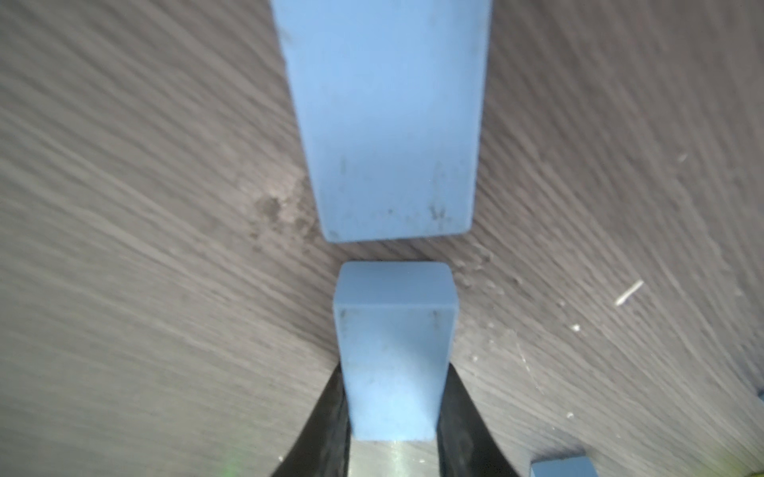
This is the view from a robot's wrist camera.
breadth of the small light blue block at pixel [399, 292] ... 2.8 cm
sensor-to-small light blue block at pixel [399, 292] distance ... 6.4 cm
